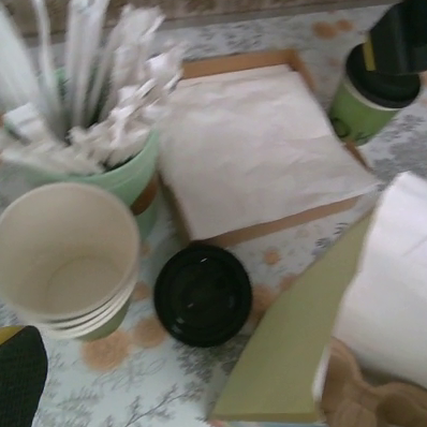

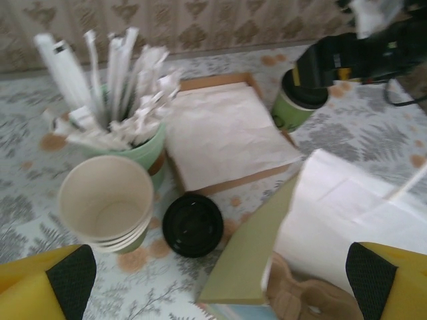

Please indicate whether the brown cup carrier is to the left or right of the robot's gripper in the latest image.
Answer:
Right.
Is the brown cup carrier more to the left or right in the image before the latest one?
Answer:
Right.
